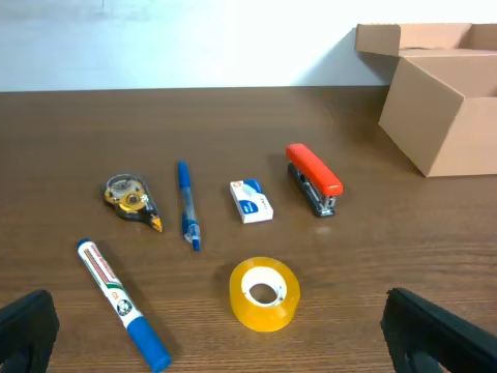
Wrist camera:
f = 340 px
(1) How far should you strafe to line up with the blue-capped whiteboard marker at (x=139, y=330) in millimetres?
Solution: left 60mm
(2) How far to go forward till I'm level with the blue-capped whiteboard marker at (x=139, y=330) in millimetres?
Solution: 98mm
(3) Is the blue-capped whiteboard marker at (x=139, y=330) higher or lower than the gripper's aim point in the wrist camera, and by what distance in millimetres?
Solution: down 123mm
